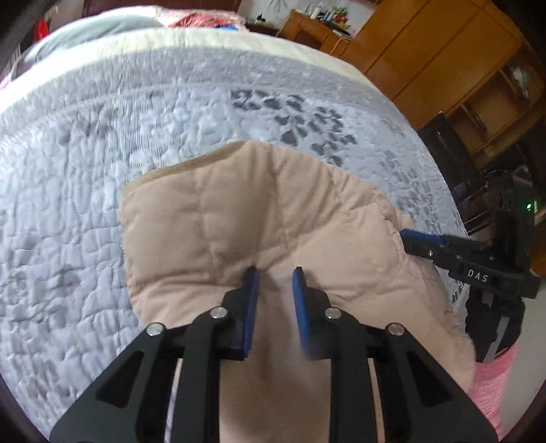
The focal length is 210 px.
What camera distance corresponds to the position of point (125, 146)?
0.451 feet

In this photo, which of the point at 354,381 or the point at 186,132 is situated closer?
the point at 354,381

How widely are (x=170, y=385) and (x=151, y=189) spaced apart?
88mm

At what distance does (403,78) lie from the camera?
3.607 feet

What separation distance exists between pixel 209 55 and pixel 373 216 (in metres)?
0.331

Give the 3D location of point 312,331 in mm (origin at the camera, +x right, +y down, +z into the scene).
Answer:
(14, 39, 69)

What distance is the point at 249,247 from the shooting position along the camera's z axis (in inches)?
4.61

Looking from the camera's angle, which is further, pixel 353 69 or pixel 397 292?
pixel 353 69

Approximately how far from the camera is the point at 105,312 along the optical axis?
0.089m

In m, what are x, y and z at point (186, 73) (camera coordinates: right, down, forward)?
(-0.115, -0.196, 0.201)

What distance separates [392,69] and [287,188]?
6.024ft

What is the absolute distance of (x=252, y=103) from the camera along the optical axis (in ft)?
0.721

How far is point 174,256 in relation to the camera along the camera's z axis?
0.090m

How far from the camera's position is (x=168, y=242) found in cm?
9.0

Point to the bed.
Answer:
(85,204)

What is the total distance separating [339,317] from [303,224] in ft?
0.238

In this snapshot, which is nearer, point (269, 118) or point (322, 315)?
point (322, 315)

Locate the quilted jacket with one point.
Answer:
(256, 211)

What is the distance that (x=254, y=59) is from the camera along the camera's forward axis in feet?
0.924
